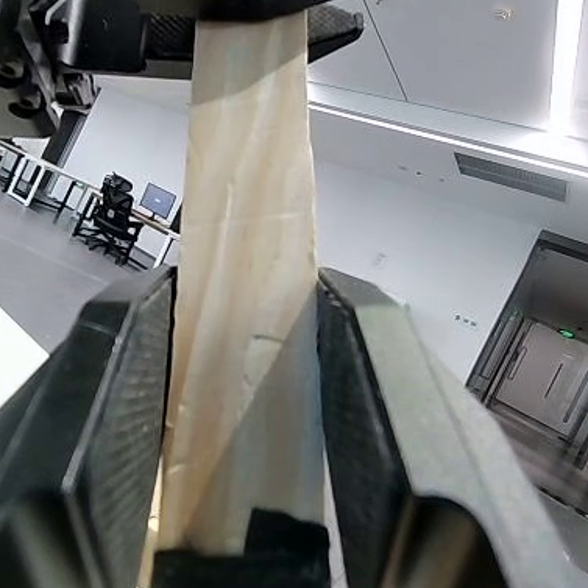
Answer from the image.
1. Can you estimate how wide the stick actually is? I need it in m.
0.027 m
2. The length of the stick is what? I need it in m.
0.109 m
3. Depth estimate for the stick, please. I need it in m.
0.083 m
